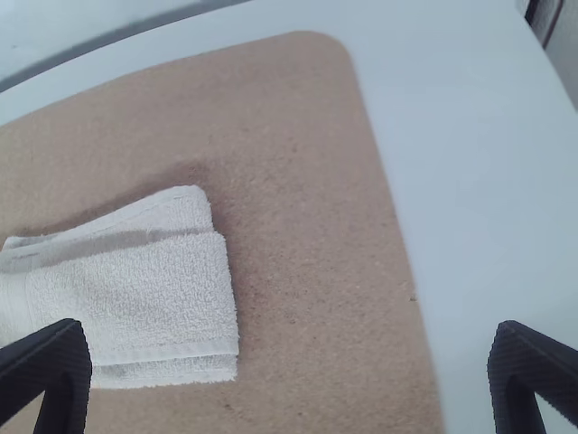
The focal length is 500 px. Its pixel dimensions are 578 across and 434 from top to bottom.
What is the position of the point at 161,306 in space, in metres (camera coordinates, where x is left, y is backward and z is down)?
(0.080, -0.285, 0.047)

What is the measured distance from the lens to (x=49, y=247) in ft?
1.099

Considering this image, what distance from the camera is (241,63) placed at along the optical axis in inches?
15.28

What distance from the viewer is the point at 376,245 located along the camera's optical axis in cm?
32.2

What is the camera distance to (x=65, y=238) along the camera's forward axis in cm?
34.0

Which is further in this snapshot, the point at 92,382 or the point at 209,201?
the point at 209,201

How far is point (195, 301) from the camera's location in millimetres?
285

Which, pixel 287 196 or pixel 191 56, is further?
pixel 191 56

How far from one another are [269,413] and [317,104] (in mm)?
223

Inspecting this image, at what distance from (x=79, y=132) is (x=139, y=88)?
0.065 metres

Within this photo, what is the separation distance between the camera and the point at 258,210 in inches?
13.36

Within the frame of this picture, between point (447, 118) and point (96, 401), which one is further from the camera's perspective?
point (447, 118)

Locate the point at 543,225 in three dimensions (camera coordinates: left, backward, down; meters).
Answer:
(-0.176, -0.314, -0.002)

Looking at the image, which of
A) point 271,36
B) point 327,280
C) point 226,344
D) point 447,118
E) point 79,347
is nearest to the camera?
point 79,347

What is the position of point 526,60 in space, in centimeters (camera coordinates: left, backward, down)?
(-20.1, -36.5, -14.6)

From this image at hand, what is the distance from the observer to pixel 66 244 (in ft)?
1.101

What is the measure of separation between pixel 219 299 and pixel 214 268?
20mm

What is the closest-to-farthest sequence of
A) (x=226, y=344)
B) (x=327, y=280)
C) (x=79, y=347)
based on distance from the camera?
1. (x=79, y=347)
2. (x=226, y=344)
3. (x=327, y=280)

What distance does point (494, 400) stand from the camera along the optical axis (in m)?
0.094

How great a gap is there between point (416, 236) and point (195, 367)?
6.50 inches

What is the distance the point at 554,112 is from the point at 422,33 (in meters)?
0.132

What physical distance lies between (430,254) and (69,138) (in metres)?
0.307

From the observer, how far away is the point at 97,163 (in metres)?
0.370
